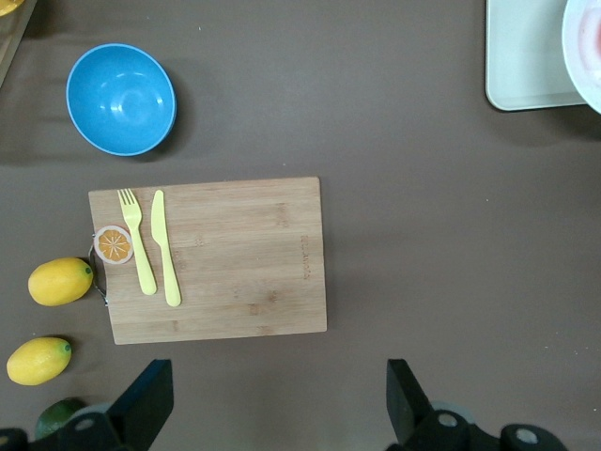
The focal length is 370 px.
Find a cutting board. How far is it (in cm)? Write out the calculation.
Location: (247, 240)
Edges: (104, 267), (322, 254)
Span in the image = √((322 − 104)² + (267 − 254)²) = 218 px
Actual span ≈ 32.4 cm
Distance = focal length × actual span / span in the image = 370 × 32.4 / 218 = 55.0 cm
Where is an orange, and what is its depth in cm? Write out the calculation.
Location: (114, 248)
Edges: (113, 225), (113, 263)
Span in the image = 263 − 225 = 38 px
Actual span ≈ 5.6 cm
Distance = focal length × actual span / span in the image = 370 × 5.6 / 38 = 54.5 cm
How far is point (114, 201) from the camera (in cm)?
51.8
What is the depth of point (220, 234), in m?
0.53
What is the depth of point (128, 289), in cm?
54.3
